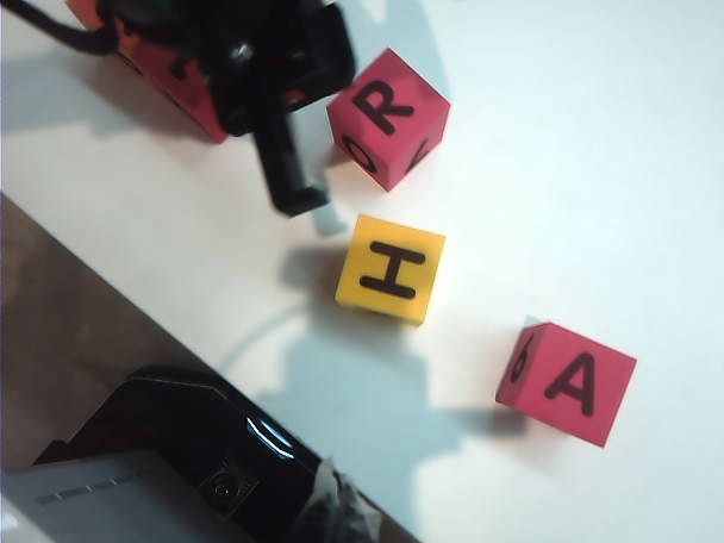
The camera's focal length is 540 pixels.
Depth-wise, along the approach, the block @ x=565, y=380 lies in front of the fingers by 6 in.
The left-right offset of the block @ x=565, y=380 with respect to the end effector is 4 in right.
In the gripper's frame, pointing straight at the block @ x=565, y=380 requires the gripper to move down.
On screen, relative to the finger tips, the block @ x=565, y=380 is higher.
